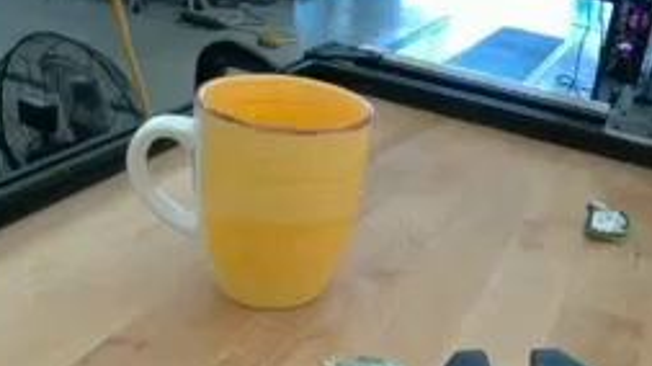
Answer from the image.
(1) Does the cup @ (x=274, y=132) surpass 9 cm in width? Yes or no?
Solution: yes
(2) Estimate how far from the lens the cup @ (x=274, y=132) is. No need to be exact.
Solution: Somewhere near 38 cm.
